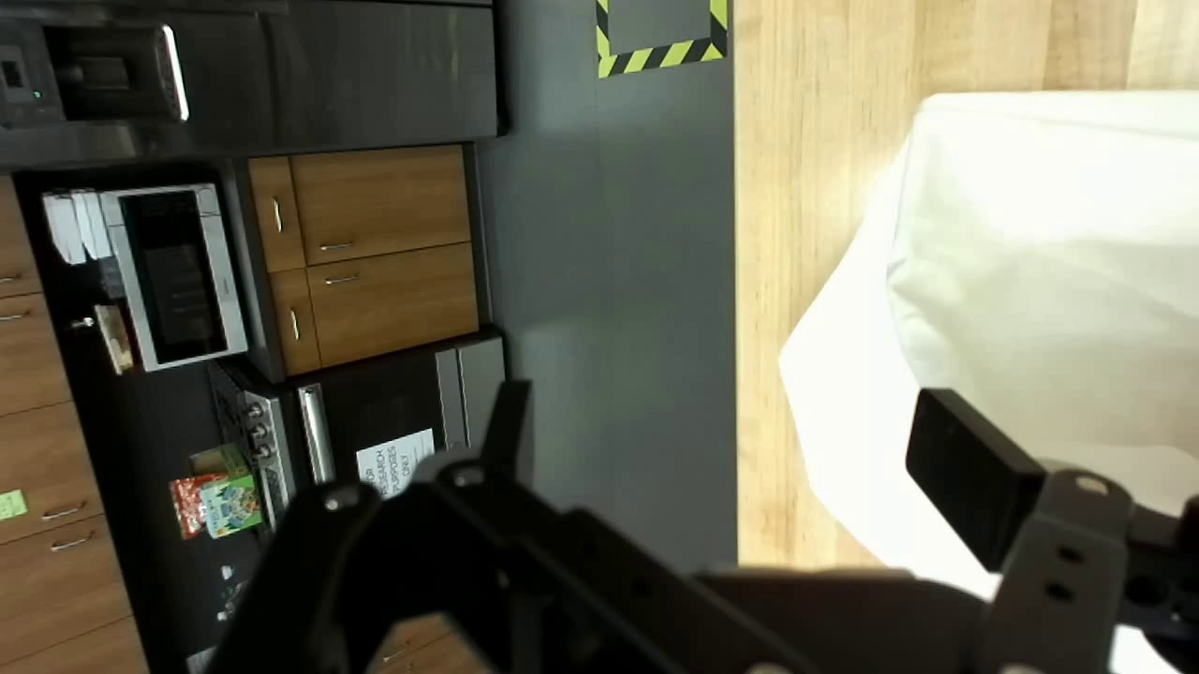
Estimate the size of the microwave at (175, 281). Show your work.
True size ≈ 55.3 cm
Opposite edges: (156, 186), (192, 362)
Apparent size = √((192 − 156)² + (362 − 186)²) = 180 px
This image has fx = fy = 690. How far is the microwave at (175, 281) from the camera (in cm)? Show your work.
Distance from the camera = focal length × true size ÷ apparent size = 690 × 55.3 ÷ 180 = 212.0 cm
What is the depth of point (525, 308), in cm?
250.9
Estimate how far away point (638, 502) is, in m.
2.21
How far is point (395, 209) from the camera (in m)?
2.34
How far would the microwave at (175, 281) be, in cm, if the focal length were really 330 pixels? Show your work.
Distance from the camera = focal length × true size ÷ apparent size = 330 × 55.3 ÷ 180 = 101.4 cm
